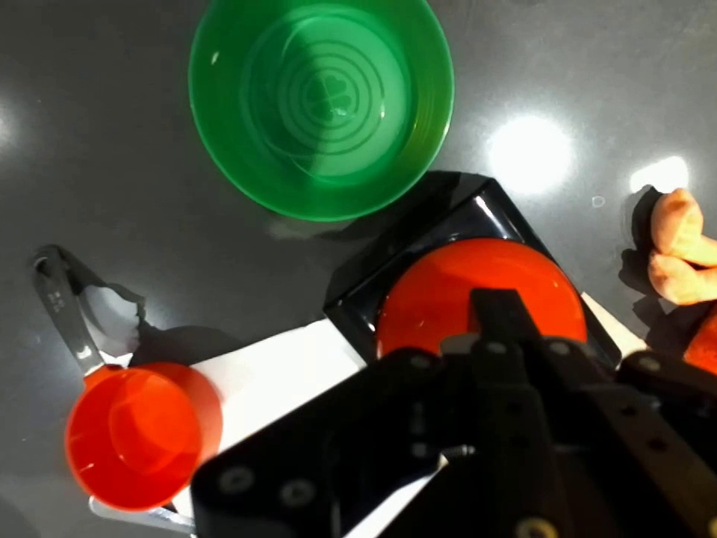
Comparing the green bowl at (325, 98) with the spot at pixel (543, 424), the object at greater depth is the green bowl at (325, 98).
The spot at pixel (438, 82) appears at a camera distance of 0.259 metres.
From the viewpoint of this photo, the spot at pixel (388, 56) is 0.287 metres away.
